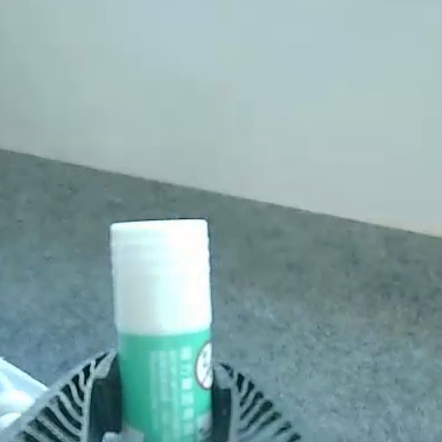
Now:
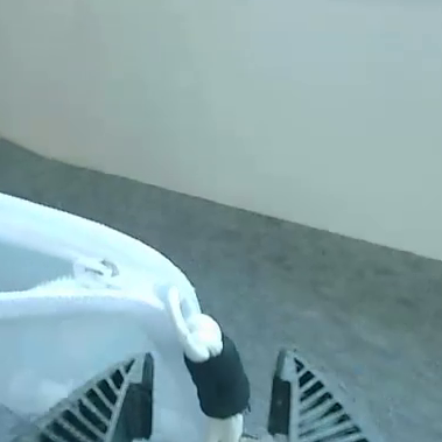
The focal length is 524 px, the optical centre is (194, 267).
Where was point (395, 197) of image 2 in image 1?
[278, 157]
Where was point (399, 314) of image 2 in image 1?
[288, 281]
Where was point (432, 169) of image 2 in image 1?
[310, 128]
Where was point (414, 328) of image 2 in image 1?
[302, 295]
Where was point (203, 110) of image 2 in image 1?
[68, 71]
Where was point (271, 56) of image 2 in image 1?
[132, 11]
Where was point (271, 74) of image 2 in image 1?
[135, 31]
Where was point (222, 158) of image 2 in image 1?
[98, 122]
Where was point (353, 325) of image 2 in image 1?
[244, 301]
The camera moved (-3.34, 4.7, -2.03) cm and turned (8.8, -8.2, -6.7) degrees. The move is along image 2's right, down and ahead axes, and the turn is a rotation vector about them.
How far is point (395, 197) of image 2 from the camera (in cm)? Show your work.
Match in image 1: (278, 157)
Lens distortion: small
Without the rotation = (278, 157) rotated by (-8.8, 8.2, 6.7) degrees = (363, 252)
Disparity in y = 252 - 197 = 55 px
Pixels from centre = 252 - 267 = -15 px
Depth = (focal length * move down - pixels from centre * move ahead) / disparity = (524 * 4.7 - (-15) * (-2.03)) / 55 = (2462.8 - 30.45) / 55 = 2432.35 / 55 = 44.2 cm
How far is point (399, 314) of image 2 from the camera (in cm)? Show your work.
Match in image 1: (288, 281)
Lens distortion: small
Without the rotation = (288, 281) rotated by (-8.8, 8.2, 6.7) degrees = (363, 381)
Disparity in y = 381 - 314 = 67 px
Pixels from centre = 381 - 267 = 114 px
Depth = (focal length * move down - pixels from centre * move ahead) / disparity = (524 * 4.7 - 114 * (-2.03)) / 67 = (2462.8 - (-231.42)) / 67 = 2694.22 / 67 = 40.2 cm
